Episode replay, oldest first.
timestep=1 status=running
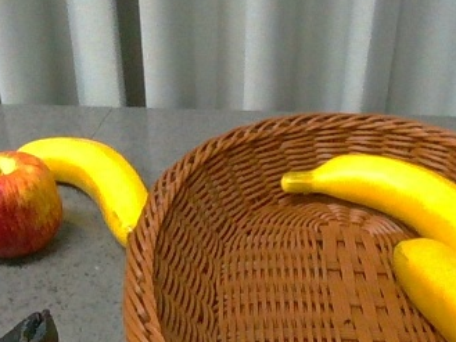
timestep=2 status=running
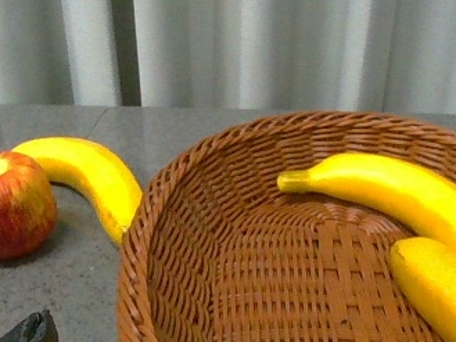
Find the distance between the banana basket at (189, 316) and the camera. 11.5 inches.
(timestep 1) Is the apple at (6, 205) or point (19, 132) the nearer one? The apple at (6, 205).
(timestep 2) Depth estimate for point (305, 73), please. 26.0 inches.
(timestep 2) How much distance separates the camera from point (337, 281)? 13.3 inches.
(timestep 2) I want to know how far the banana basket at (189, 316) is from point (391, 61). 18.3 inches.
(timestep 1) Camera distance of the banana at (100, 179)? 16.2 inches.
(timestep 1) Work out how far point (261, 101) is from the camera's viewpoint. 25.3 inches.
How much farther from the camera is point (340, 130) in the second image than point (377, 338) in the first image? 5.0 inches.
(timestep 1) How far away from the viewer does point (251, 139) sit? 16.0 inches.
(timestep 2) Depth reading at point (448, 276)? 11.4 inches.
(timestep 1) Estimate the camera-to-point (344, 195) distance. 15.8 inches.
